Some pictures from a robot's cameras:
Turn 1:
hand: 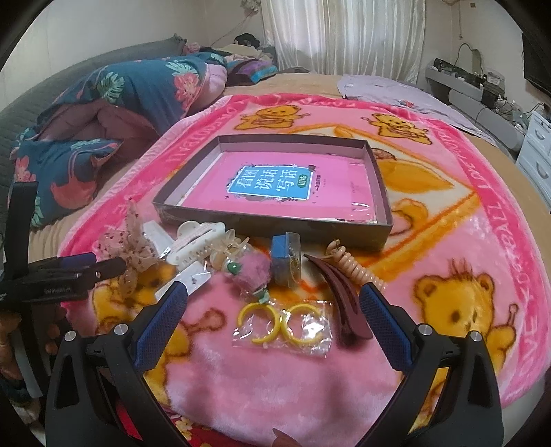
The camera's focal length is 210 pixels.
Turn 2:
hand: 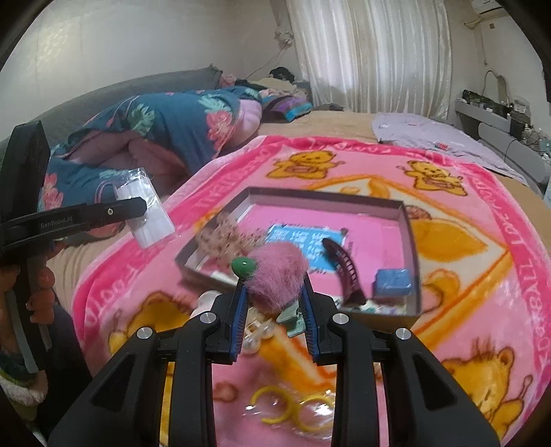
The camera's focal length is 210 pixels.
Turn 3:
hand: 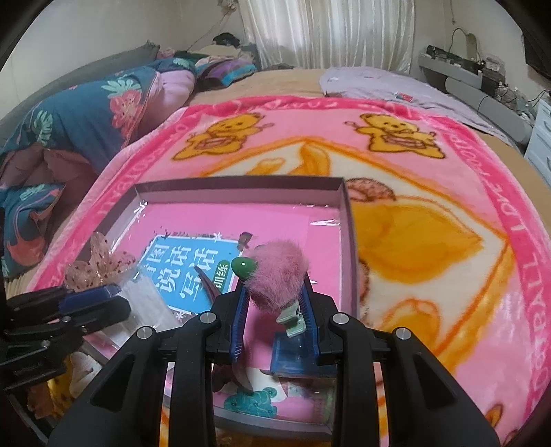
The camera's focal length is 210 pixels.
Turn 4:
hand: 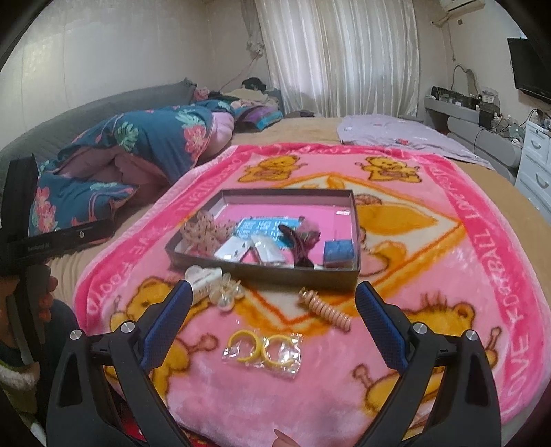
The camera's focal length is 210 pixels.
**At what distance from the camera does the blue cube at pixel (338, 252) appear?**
283 millimeters

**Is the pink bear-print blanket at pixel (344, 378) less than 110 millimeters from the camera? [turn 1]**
no

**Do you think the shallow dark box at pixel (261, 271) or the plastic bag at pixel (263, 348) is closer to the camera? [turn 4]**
the plastic bag

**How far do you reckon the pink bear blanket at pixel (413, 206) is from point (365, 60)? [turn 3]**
2622 millimeters

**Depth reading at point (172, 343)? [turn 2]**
66 millimeters

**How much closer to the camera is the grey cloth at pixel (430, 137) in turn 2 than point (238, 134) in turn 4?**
622 millimeters

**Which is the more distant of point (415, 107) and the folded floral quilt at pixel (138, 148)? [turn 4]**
point (415, 107)

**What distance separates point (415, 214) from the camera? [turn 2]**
339 millimeters

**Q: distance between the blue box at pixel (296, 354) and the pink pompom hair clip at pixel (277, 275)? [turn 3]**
58 millimeters

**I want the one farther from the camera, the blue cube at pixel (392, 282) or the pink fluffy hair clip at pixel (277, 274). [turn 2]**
the blue cube

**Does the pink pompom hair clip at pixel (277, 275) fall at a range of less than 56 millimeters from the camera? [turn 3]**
no

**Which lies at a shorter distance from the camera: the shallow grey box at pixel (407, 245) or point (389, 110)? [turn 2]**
the shallow grey box at pixel (407, 245)

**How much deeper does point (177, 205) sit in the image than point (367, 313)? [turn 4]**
470 millimeters

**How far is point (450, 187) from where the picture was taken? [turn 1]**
291 millimeters

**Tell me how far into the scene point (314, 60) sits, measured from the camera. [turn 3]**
1857 millimeters

